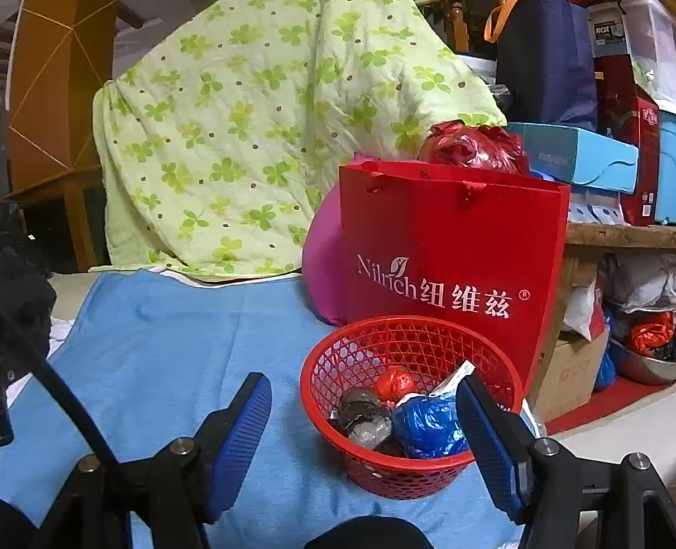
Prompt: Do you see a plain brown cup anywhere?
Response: no

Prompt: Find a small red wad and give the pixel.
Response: column 393, row 381

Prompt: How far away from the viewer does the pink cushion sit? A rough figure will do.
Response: 71 cm

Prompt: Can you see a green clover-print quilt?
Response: yes

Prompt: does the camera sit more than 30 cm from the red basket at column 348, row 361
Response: yes

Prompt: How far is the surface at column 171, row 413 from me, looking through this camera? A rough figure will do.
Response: 47 cm

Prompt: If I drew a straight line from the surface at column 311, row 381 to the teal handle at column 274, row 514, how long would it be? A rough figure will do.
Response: can't see any teal handle

